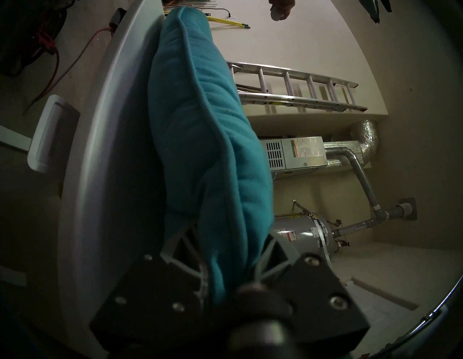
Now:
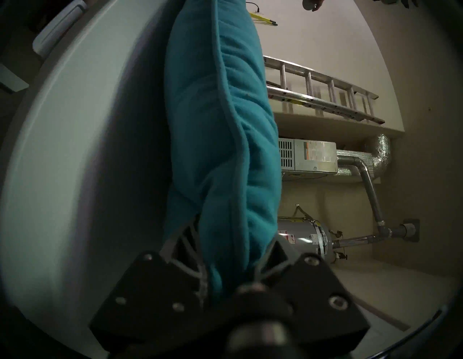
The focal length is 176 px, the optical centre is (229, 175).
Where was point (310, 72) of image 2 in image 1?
[288, 72]
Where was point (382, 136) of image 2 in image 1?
[366, 122]
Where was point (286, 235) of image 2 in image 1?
[287, 232]
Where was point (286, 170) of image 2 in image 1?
[277, 170]
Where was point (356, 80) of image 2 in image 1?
[333, 73]
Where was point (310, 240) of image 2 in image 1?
[311, 233]
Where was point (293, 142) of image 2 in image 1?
[280, 142]
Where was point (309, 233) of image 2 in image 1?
[309, 227]
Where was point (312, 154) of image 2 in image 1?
[300, 151]
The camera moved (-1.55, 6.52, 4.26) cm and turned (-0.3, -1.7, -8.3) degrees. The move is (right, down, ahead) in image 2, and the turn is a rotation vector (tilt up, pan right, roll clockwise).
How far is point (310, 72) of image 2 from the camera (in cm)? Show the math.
In image 1: (288, 72)
Lens distortion: too large to triangulate
Estimated depth: about 170.0 cm
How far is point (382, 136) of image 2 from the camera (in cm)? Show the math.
In image 1: (366, 122)
Lens distortion: too large to triangulate
Estimated depth: about 202.5 cm
